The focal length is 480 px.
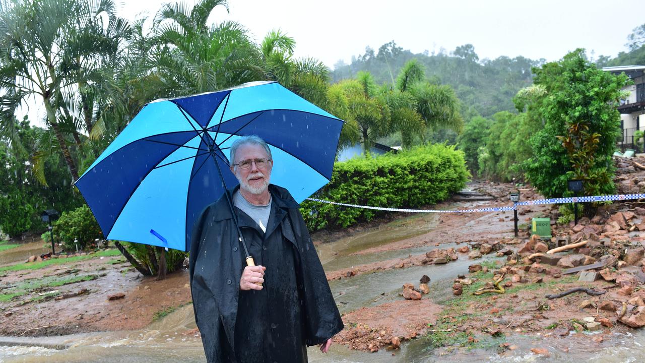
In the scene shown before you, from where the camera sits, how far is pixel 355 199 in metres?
14.3

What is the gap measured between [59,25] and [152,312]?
629cm

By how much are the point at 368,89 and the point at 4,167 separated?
2033 centimetres

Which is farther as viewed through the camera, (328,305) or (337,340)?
(337,340)

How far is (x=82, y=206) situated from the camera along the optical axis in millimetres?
17438

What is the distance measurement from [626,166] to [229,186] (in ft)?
55.6

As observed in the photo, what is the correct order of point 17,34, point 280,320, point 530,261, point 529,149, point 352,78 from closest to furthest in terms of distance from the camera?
point 280,320 < point 530,261 < point 17,34 < point 529,149 < point 352,78

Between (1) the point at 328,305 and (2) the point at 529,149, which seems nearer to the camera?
(1) the point at 328,305

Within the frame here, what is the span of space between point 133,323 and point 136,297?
4.45ft

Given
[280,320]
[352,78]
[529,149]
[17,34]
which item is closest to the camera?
[280,320]

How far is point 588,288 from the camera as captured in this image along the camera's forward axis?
211 inches

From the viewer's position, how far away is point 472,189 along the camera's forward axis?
25297 mm

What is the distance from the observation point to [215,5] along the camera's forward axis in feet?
47.0

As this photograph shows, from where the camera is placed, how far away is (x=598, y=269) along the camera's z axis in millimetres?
6020

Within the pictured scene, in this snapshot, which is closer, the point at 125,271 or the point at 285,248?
the point at 285,248

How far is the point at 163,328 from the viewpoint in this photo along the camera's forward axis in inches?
262

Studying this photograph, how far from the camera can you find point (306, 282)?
8.63ft

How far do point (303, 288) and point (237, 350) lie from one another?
1.55ft

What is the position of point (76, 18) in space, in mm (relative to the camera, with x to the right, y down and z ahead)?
(-5229, -3470, 10219)

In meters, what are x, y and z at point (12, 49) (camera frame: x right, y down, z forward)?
(-6.05, -2.58, 9.37)

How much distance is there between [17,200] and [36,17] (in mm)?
19771

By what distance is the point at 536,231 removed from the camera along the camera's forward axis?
28.6 feet

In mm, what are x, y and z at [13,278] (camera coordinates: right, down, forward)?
(-7635, 2387, 11875)
